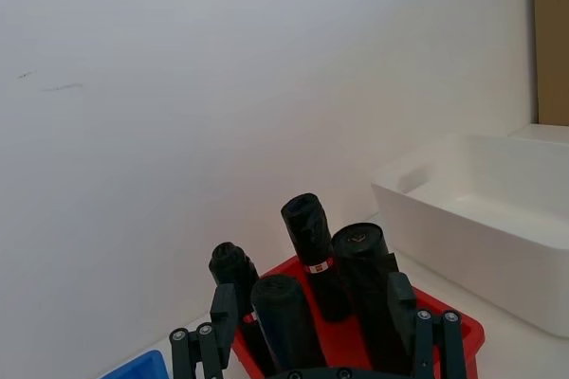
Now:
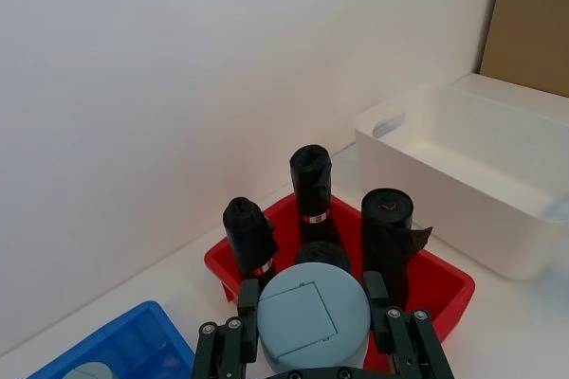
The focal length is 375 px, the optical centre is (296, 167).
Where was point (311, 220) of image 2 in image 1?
[312, 270]
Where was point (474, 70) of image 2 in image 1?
[533, 121]
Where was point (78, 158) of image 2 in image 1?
[109, 220]
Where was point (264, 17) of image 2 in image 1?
[269, 90]
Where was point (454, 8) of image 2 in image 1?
[485, 61]
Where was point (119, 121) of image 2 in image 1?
[144, 187]
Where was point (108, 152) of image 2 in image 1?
[135, 214]
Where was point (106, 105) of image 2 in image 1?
[132, 174]
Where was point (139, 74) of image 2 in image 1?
[159, 146]
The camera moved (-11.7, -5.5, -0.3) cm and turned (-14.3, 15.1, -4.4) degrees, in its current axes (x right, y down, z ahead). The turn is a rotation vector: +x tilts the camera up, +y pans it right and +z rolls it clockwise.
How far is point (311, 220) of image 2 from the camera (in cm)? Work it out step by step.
In image 1: (312, 270)
Lens distortion: small
Corrected for the turn = (312, 270) rotated by (14.3, -15.1, 4.4) degrees = (208, 172)
Disparity in x = 208 - 311 = -103 px
Pixels from centre = 208 - 296 = -88 px
Depth = (focal length × move right - pixels from centre × move ahead) / disparity = (375 × (-11.7) - (-88) × (-0.3)) / (-103) = (-4387.5 - 26.4) / (-103) = -4413.9 / (-103) = 42.9 cm
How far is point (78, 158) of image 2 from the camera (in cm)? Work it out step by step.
In image 1: (109, 220)
Lens distortion: small
Corrected for the turn = (109, 220) rotated by (14.3, -15.1, 4.4) degrees = (-38, 105)
Disparity in x = -38 - 78 = -116 px
Pixels from centre = -38 - 296 = -334 px
Depth = (focal length × move right - pixels from centre × move ahead) / disparity = (375 × (-11.7) - (-334) × (-0.3)) / (-116) = (-4387.5 - 100.2) / (-116) = -4487.7 / (-116) = 38.7 cm
